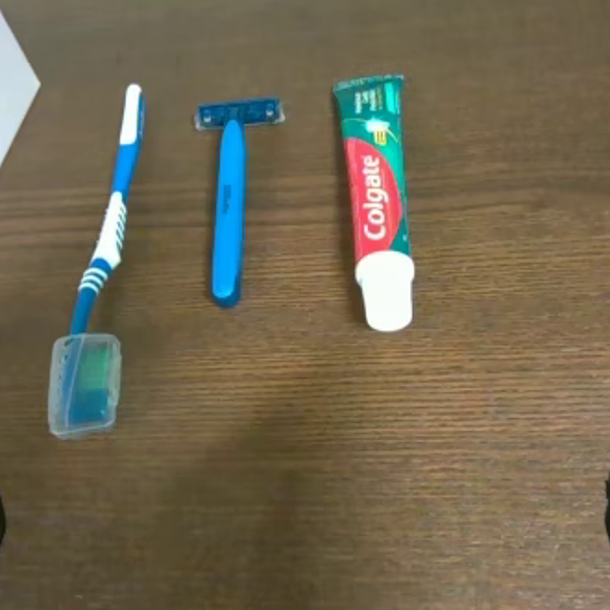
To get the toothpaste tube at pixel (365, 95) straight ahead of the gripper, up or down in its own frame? It's up in the gripper's frame.
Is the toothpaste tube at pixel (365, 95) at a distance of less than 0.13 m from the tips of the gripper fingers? No
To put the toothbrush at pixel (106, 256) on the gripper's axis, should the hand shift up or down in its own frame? You'd move down.
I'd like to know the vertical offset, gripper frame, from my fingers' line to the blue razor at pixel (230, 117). It's 0.018 m up.
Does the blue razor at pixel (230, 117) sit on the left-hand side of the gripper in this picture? Yes
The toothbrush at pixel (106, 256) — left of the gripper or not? Yes
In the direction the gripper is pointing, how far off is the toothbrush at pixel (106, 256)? Something like 0.157 m.
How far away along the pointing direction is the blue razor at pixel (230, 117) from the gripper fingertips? Approximately 0.233 m.
